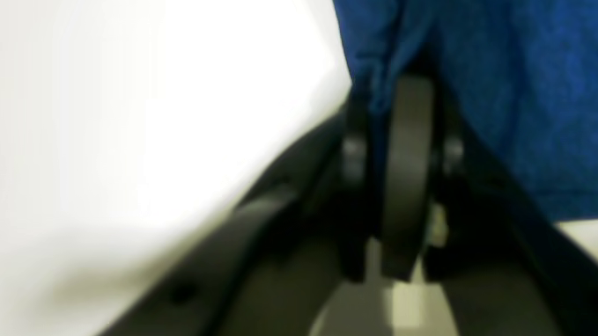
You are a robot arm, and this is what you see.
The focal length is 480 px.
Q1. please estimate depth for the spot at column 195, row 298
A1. 67 mm.

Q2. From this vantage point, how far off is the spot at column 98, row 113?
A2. 129 mm.

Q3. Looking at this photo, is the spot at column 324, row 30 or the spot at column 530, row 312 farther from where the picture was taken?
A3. The spot at column 324, row 30.

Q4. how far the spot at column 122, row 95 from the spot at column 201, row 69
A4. 20 mm.

